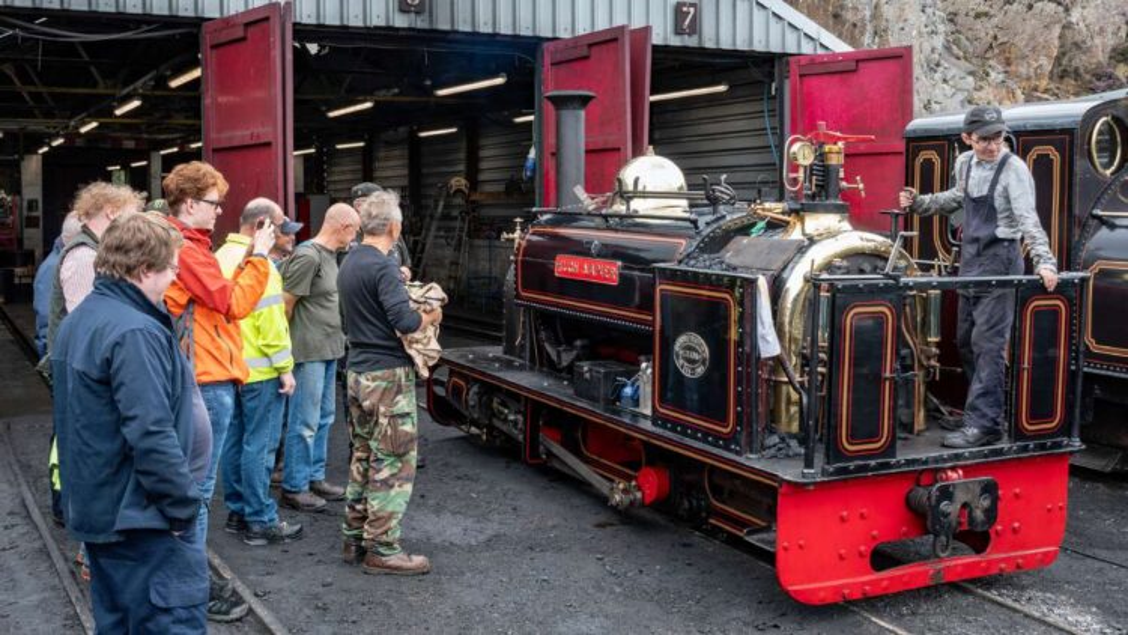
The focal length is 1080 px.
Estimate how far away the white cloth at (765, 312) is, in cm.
460.9
